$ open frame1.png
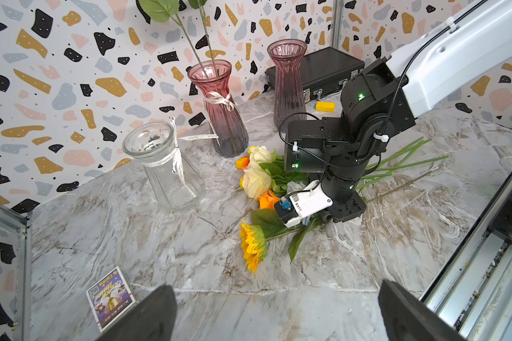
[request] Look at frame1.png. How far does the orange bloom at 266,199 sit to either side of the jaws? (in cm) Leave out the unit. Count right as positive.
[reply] -2.4
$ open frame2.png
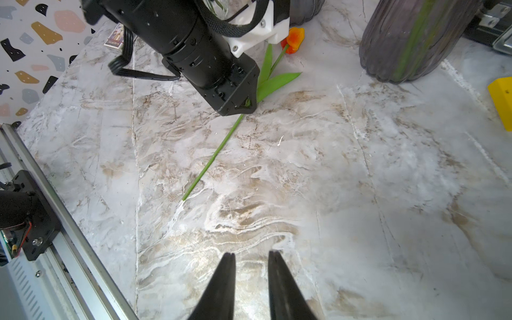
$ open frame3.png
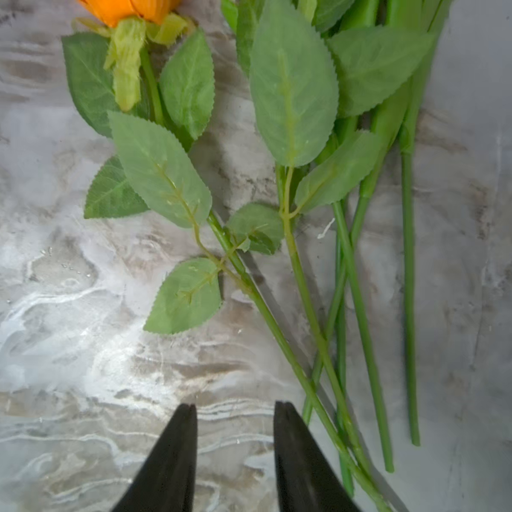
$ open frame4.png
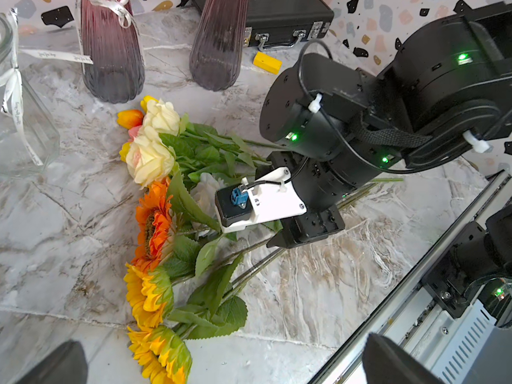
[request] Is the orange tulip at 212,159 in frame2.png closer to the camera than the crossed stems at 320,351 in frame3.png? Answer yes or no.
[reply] no
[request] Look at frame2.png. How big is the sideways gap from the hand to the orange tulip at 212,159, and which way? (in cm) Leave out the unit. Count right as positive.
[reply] -6.6
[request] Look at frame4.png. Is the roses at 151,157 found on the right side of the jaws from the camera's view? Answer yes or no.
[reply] no
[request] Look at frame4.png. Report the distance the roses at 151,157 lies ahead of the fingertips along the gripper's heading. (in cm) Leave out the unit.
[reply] 29.2
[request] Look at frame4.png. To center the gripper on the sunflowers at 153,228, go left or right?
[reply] left
